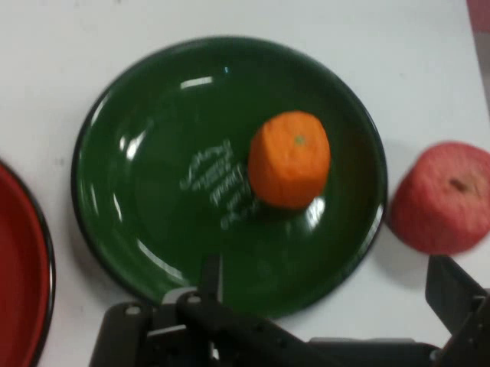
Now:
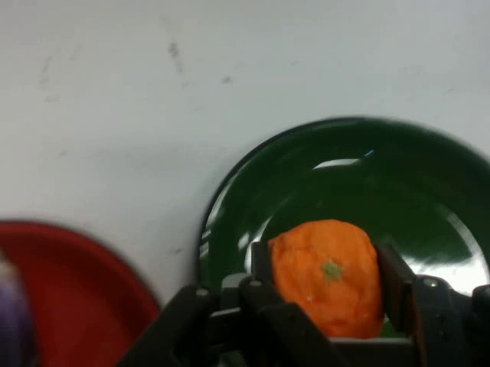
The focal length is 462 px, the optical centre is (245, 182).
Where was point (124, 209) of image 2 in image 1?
[13, 125]
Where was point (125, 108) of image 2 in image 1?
[16, 30]
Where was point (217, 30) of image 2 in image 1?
out of view
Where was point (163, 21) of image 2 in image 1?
out of view
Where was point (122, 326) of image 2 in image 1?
[8, 223]
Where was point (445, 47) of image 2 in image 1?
out of view
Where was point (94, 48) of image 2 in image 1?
out of view
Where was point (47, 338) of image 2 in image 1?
out of view
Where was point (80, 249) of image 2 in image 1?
out of view
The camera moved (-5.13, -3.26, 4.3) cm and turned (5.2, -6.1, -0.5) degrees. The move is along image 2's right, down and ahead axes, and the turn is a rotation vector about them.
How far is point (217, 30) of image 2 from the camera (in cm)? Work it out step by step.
In image 1: out of view, so can't triangulate
Estimated depth ≈ 42.5 cm
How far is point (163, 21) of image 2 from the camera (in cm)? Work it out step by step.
In image 1: out of view, so can't triangulate
Estimated depth ≈ 43.4 cm
